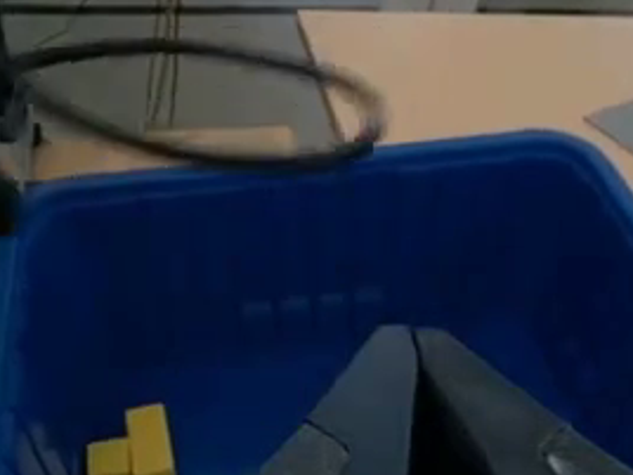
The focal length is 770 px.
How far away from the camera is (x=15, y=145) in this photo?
0.86m

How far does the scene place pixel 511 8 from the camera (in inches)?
121.24

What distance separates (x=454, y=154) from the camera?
1.941ft

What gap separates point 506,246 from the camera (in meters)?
0.66

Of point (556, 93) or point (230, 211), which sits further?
point (556, 93)

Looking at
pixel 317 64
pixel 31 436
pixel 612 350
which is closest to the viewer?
pixel 31 436

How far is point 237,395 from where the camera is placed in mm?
650

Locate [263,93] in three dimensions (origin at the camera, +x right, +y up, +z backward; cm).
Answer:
(-16.7, 46.0, -245.7)

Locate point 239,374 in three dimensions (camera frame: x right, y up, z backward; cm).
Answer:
(-6.5, -11.8, -66.5)

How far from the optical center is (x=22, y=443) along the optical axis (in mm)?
425

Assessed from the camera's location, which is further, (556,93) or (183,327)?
(556,93)

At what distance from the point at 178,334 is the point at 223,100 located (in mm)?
1852

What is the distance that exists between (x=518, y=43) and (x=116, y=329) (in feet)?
2.65

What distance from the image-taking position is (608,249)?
56.3 centimetres

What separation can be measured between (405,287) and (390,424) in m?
0.59

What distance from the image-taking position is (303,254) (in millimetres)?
614

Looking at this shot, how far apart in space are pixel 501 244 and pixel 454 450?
1.950ft

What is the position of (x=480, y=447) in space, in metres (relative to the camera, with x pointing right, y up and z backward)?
(0.015, -0.019, -0.071)

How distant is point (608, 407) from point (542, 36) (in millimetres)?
764

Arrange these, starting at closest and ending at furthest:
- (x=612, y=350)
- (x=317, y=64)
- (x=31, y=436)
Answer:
(x=31, y=436)
(x=612, y=350)
(x=317, y=64)

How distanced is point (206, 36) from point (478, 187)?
2.23m

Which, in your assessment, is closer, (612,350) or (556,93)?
(612,350)

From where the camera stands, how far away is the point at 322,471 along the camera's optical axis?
66mm
